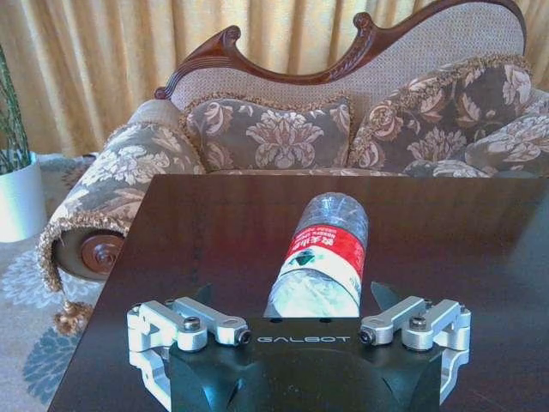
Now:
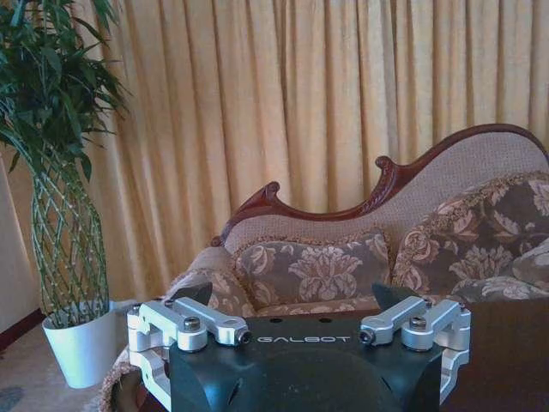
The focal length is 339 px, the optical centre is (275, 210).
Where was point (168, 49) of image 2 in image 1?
out of view
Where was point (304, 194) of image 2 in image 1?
[263, 49]
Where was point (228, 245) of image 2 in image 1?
[176, 99]
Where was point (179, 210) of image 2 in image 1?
[111, 50]
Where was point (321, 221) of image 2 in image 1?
[283, 82]
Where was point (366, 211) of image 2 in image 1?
[333, 78]
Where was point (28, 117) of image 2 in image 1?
out of view
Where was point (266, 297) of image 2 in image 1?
[219, 160]
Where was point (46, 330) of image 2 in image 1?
out of view
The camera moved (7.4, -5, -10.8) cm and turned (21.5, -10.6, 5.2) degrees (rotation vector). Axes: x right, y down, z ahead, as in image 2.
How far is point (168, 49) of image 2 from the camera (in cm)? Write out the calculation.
In image 1: out of view, so can't triangulate
Depth ≈ 207.3 cm
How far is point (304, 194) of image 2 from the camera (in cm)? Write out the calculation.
In image 1: (263, 49)
Lens distortion: small
With the camera's turn undone = (263, 49) rotated by (-21.5, 10.6, -5.2) degrees = (317, 185)
Shift in x = 317 - 304 = 13 px
Pixels from centre = 317 - 275 = 42 px
Depth = (focal length × move right - pixels from centre × move ahead) / shift = (339 × 7.4 - 42 × (-10.8)) / 13 = (2508.6 - (-453.6)) / 13 = 2962.2 / 13 = 227.9 cm
